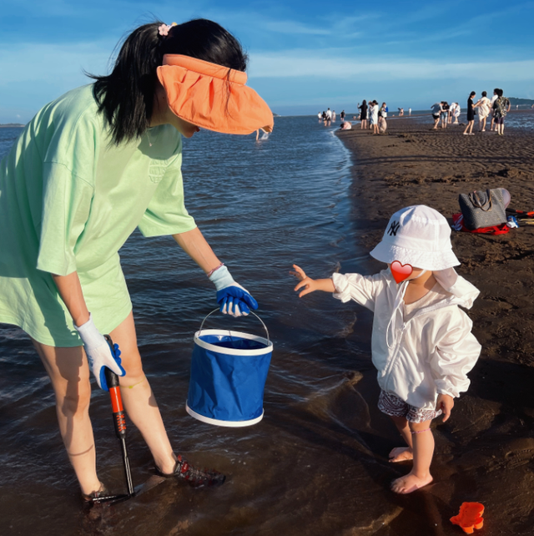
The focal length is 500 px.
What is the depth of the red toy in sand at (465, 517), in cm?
227.3
